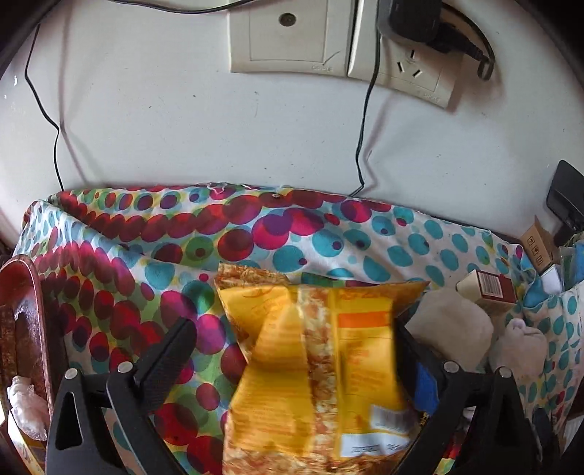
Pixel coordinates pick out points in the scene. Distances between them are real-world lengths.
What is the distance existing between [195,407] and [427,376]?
13.3 cm

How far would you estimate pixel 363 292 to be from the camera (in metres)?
0.09

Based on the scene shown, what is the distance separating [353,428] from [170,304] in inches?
5.26

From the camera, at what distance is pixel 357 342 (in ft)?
0.28

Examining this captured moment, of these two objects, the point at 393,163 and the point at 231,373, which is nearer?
the point at 231,373

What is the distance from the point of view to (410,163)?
176 mm

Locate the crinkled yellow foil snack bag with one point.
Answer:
[313,369]

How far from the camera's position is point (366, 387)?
2.94 inches

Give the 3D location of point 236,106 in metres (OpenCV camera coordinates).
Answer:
(-0.042, -0.119, 0.152)

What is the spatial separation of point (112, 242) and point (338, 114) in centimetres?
21.4

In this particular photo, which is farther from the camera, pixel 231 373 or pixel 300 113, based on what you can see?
pixel 300 113

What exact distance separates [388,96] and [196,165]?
190mm

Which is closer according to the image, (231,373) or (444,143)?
(231,373)

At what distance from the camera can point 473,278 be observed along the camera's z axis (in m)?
0.14

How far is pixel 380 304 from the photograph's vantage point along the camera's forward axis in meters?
0.09

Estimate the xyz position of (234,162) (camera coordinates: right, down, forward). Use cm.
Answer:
(-5.2, -8.7, 20.1)

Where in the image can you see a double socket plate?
(339, 44)

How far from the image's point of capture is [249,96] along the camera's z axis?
14.5 cm

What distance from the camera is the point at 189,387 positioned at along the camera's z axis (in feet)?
0.38
